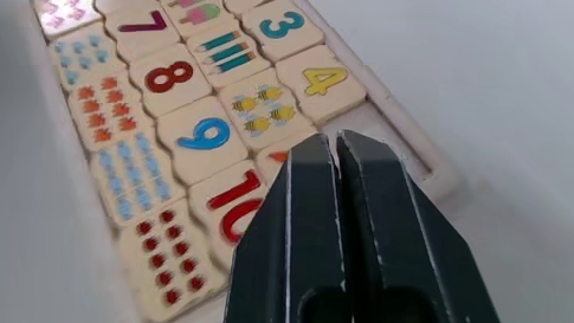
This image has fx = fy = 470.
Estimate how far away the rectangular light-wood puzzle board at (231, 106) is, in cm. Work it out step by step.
True span: about 12.7 cm
Edges: (78, 190), (345, 44)
Apparent span = sqrt((345 - 78)^2 + (190 - 44)^2) = 304 px
Depth = focal length * true span / apparent span = 470 * 12.7 / 304 = 19.6 cm
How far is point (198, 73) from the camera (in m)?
0.203
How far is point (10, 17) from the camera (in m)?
0.234
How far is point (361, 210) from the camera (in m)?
0.070
